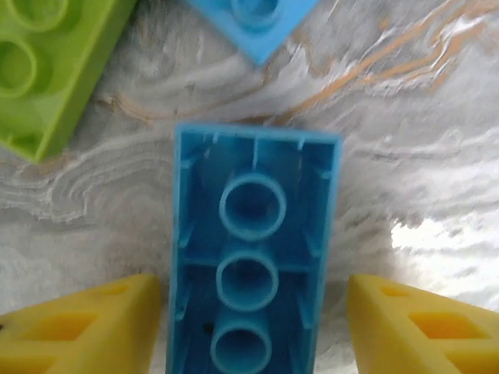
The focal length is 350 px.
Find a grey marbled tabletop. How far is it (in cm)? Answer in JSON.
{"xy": [454, 129], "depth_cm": 8.8}
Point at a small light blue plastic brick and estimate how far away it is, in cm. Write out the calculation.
Pixel: (253, 243)
Edges: (171, 248), (327, 254)
Apparent span = sqrt((327 - 171)^2 + (254 - 248)^2) = 156 px
Real span ≈ 3.1 cm
Depth = focal length * real span / apparent span = 350 * 3.1 / 156 = 7.0 cm
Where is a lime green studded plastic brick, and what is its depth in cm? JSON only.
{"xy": [29, 45], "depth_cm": 7.3}
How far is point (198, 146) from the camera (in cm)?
7.5
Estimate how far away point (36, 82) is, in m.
0.075
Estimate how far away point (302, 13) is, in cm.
6.6
